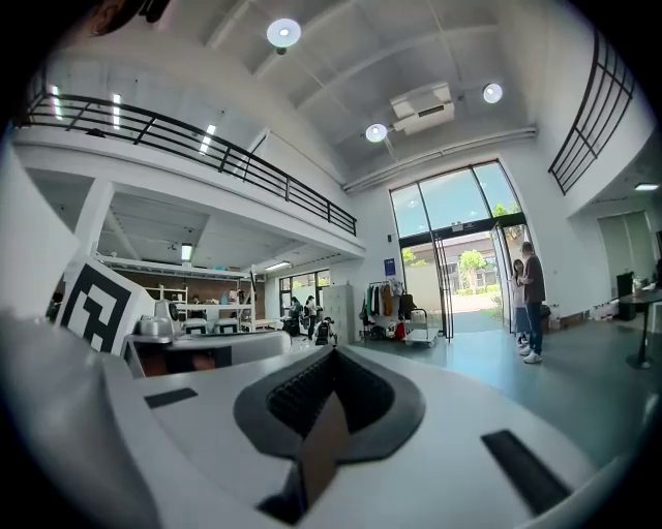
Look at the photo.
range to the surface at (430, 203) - 3.64 metres
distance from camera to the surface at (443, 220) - 3.42 metres
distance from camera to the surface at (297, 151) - 3.22 metres
